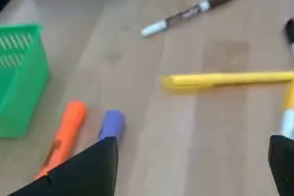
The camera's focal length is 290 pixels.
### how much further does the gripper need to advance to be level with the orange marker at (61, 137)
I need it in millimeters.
131mm

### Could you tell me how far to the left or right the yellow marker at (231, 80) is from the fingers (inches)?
2.2in right

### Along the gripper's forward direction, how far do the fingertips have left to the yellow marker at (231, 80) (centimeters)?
17.6cm

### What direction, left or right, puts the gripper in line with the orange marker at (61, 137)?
left

